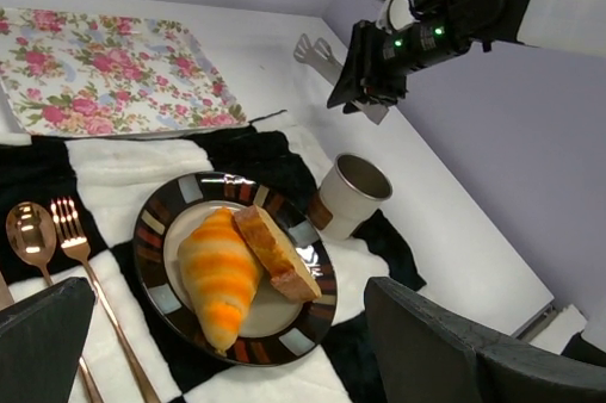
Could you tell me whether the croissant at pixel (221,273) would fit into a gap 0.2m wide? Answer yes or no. yes
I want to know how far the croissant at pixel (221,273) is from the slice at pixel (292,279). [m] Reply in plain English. The estimated distance from the slice at pixel (292,279) to the croissant at pixel (221,273) is 0.064m.
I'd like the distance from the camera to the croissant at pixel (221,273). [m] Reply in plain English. The camera's distance to the croissant at pixel (221,273) comes out to 0.411m.
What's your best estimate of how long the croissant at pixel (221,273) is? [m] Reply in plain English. The span of the croissant at pixel (221,273) along its longest direction is 0.102m.
